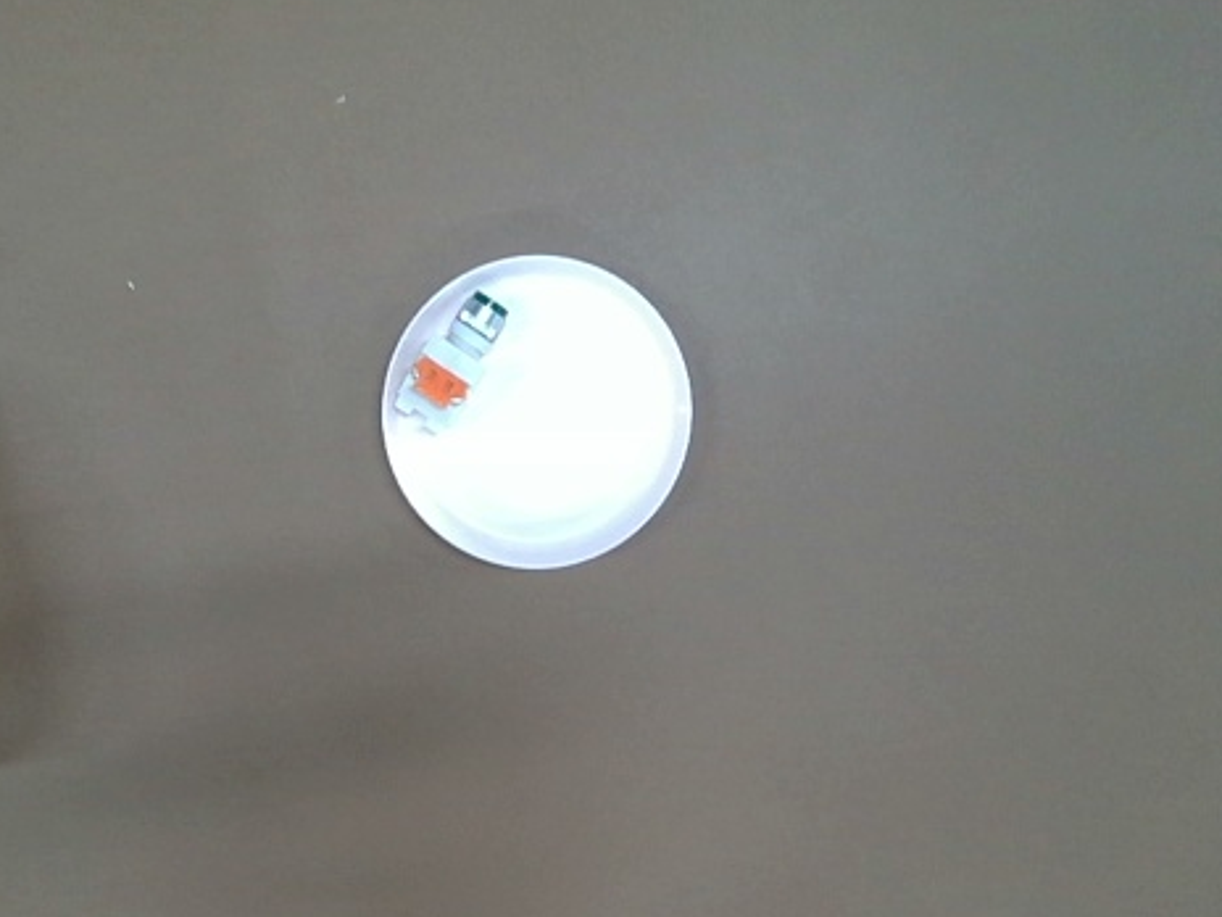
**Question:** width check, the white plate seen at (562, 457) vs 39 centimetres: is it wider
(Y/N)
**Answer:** N

